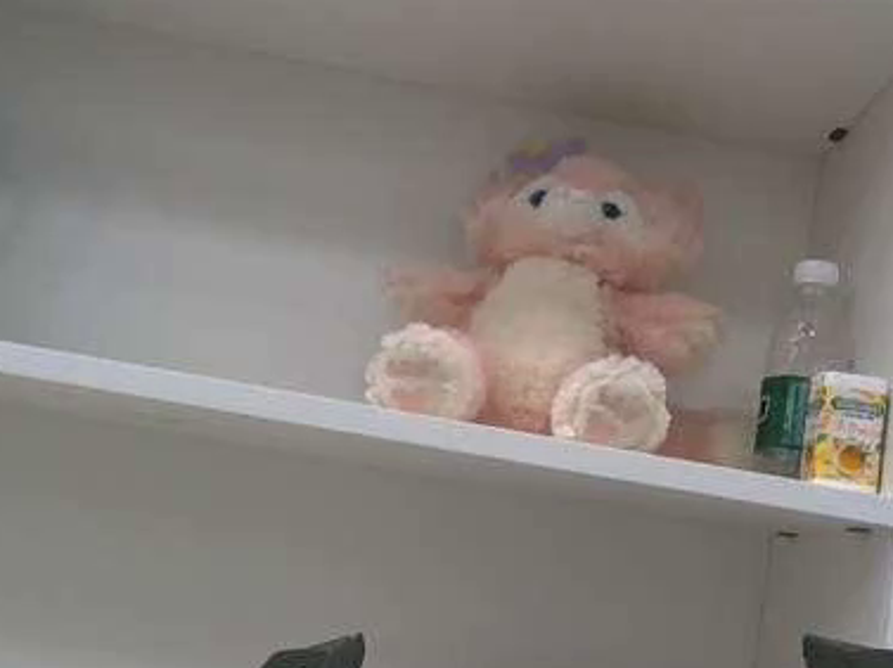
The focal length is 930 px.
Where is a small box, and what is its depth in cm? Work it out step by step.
Pixel: (849, 403)
Opposite edges: (805, 427), (885, 435)
Span in pixels = √((885 - 805)² + (435 - 427)²) = 80 px
Real span ≈ 4.9 cm
Distance from the camera = focal length · real span / span in pixels = 930 · 4.9 / 80 = 57.0 cm
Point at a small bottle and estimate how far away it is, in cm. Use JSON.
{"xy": [813, 339], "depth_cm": 65.9}
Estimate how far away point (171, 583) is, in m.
0.731
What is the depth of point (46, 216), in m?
0.764
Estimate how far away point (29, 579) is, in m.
0.723
